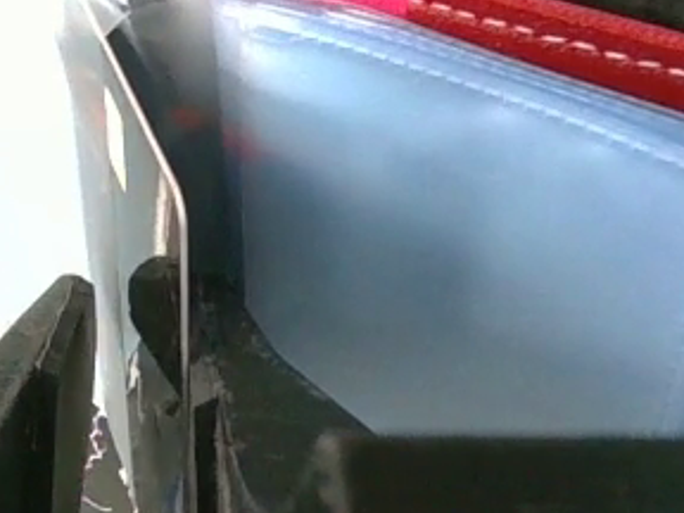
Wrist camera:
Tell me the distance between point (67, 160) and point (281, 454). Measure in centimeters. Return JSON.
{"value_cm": 8.5}
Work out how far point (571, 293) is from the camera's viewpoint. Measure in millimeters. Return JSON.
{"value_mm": 107}
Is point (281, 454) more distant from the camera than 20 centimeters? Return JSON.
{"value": false}
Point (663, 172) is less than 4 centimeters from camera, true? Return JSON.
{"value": false}
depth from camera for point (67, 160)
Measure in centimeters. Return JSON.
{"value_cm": 15.2}
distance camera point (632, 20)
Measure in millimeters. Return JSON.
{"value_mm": 100}
